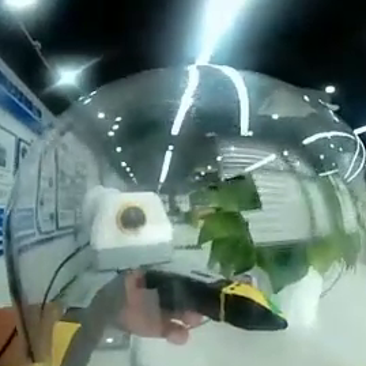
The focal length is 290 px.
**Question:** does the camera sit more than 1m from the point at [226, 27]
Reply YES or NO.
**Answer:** YES.

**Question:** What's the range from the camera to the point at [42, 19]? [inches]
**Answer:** 90.5in.

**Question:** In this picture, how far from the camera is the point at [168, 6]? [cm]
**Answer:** 230.0cm.

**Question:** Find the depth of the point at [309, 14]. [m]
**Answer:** 2.166m.

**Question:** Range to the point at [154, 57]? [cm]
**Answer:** 310.9cm.

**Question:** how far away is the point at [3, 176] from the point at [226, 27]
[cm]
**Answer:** 258.1cm.

